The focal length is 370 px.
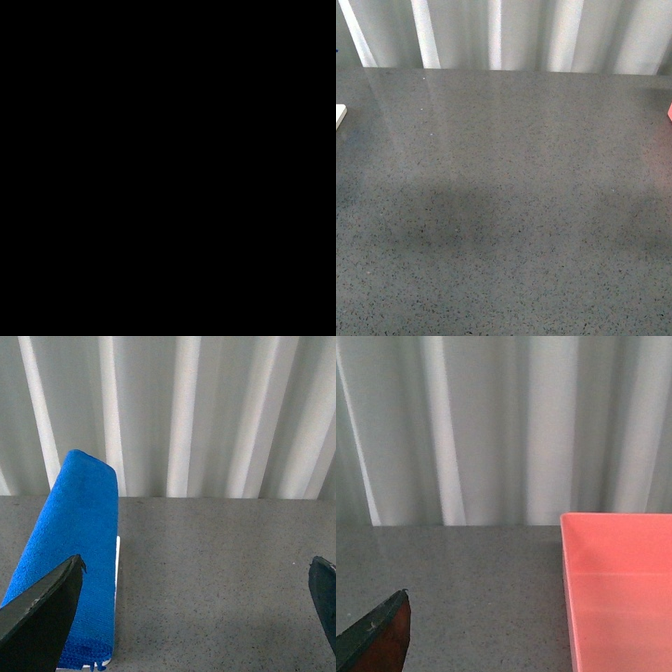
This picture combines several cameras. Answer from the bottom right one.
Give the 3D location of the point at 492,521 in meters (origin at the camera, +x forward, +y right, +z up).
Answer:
(0.750, -0.023, -0.035)

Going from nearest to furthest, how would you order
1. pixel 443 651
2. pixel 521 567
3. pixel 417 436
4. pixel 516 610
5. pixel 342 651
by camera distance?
pixel 342 651 → pixel 443 651 → pixel 516 610 → pixel 521 567 → pixel 417 436

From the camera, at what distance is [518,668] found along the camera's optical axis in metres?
0.42

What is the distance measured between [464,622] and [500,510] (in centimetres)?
29.4

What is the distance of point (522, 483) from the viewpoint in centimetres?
71.2

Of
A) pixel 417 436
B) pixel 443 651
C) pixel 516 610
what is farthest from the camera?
pixel 417 436

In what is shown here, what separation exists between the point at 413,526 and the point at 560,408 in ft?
1.19

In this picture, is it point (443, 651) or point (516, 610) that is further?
point (516, 610)

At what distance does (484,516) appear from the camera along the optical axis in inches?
29.02

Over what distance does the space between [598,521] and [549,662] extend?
0.709 feet

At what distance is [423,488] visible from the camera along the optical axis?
74.8 centimetres

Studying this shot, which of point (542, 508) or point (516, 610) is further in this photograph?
point (542, 508)

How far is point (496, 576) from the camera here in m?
0.58

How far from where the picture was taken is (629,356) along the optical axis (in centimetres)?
57.9

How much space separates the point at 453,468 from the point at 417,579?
20.7 centimetres

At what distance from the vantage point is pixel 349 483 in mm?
748

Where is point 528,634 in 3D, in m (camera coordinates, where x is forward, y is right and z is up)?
(0.469, 0.032, -0.168)

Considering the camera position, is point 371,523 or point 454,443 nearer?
point 454,443

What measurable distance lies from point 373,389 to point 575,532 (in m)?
0.40

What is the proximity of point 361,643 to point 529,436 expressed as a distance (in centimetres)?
59.4

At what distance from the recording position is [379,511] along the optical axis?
727 mm

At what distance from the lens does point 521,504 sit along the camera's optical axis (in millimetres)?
736

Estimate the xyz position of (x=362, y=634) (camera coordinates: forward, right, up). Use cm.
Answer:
(8.1, -3.1, -2.8)
